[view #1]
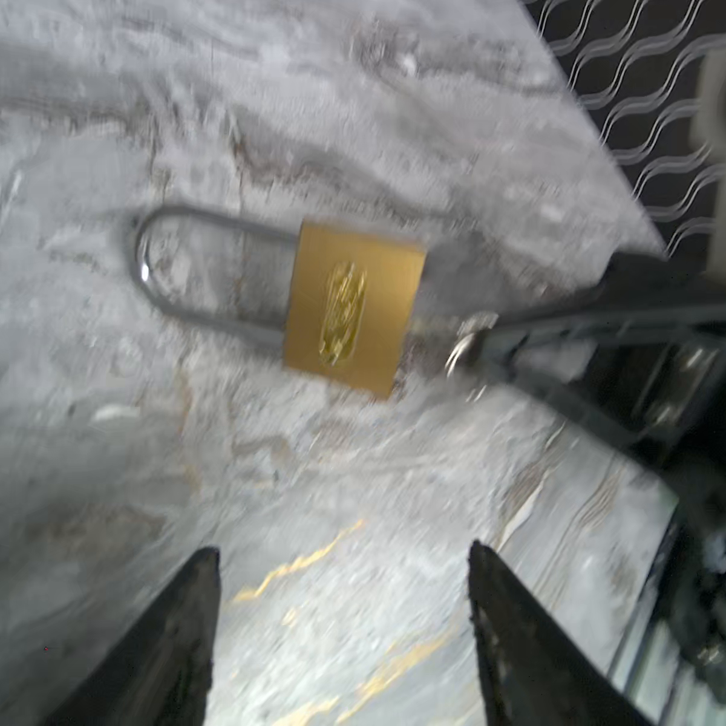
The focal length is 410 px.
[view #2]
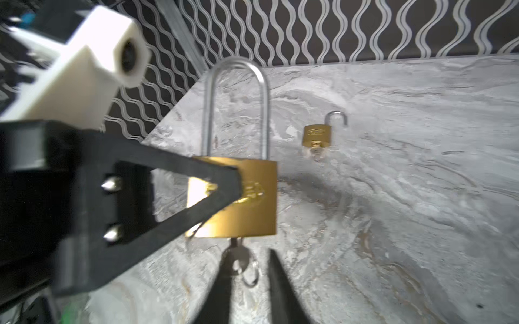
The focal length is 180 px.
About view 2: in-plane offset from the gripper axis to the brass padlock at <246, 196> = left: 0.0 in and up: 0.7 in
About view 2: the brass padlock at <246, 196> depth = 4.4 in
